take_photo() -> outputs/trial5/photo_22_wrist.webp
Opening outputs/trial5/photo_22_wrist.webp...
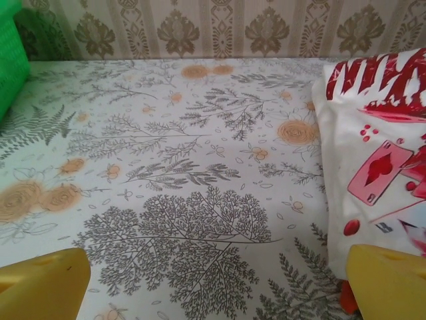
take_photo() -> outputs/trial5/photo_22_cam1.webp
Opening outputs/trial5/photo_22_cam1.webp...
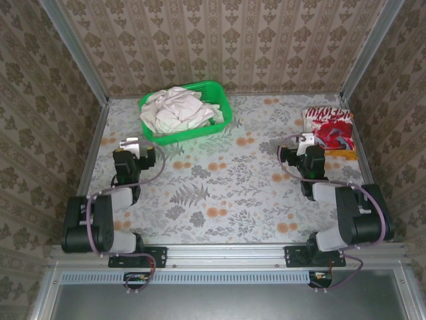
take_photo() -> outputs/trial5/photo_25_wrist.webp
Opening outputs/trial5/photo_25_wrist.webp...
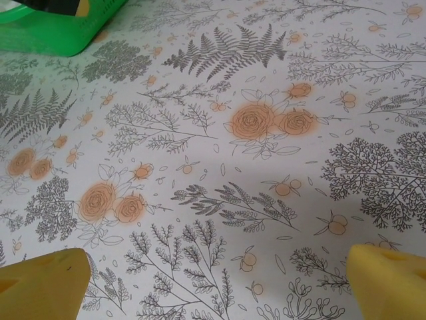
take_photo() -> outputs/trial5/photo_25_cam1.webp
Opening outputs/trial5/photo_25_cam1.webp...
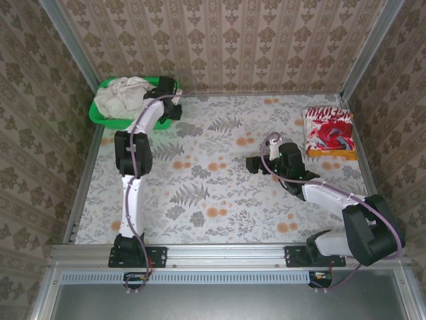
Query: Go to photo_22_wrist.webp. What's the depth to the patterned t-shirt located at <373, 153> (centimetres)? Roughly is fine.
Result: 18
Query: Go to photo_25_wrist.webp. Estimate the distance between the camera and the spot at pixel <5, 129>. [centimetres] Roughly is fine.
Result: 37
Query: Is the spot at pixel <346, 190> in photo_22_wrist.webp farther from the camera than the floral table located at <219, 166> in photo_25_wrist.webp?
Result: nope
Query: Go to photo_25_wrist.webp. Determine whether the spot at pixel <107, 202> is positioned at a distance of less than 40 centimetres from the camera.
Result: yep
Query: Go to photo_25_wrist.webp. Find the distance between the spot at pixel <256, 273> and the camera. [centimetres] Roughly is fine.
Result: 18
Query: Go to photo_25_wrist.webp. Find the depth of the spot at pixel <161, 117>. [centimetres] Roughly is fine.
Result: 29
